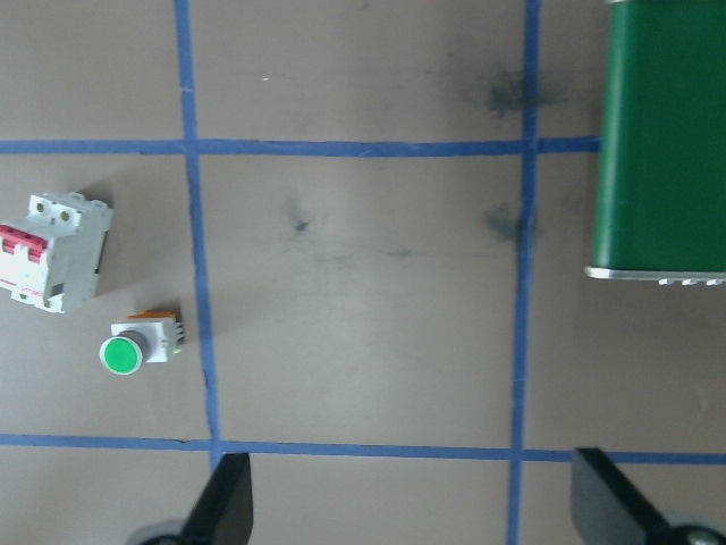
Question: Tell me the distance from the viewpoint to the point at [109, 279].
a) 22.8 cm
b) 71.9 cm
c) 40.5 cm
d) 127.7 cm
Answer: c

Question: Estimate, in the real 3D scene, the distance from the point at [666, 483] to the point at [424, 480].
a) 27.7 cm
b) 19.0 cm
Answer: b

Question: From where this photo was taken, how far away is the point at [183, 151]?
a) 20.9 cm
b) 38.3 cm
c) 70.2 cm
Answer: b

Question: Please tell me the depth of the point at [116, 202] as seen from the camera.
a) 39.3 cm
b) 26.4 cm
Answer: a

